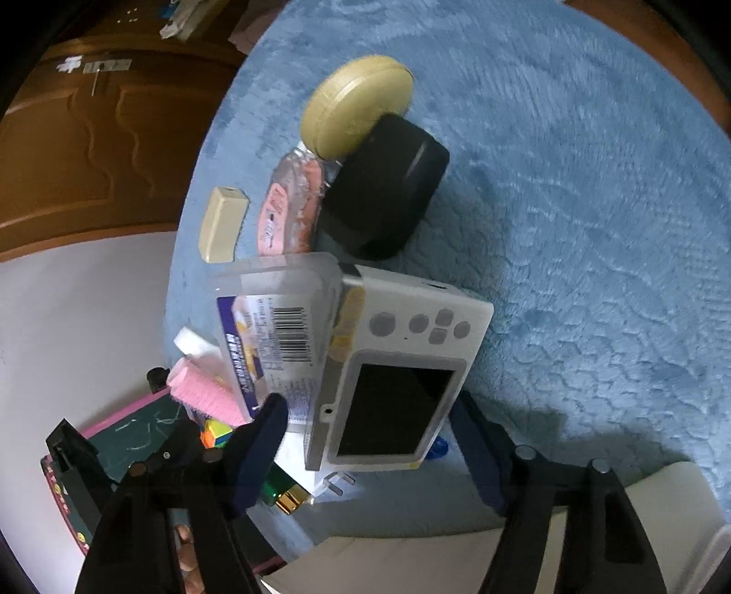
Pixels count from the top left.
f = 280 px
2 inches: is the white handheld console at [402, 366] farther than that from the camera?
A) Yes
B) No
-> A
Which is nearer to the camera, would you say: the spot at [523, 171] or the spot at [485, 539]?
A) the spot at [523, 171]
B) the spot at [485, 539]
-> A
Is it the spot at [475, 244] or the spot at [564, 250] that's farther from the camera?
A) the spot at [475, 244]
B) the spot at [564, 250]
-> A
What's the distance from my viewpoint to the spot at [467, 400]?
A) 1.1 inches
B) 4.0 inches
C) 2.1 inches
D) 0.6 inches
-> B
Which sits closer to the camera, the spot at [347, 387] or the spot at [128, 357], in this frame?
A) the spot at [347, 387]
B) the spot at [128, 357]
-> A
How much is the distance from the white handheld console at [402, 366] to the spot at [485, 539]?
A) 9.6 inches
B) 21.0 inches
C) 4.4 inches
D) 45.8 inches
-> C
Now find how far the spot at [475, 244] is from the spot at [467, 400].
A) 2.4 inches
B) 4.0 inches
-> A
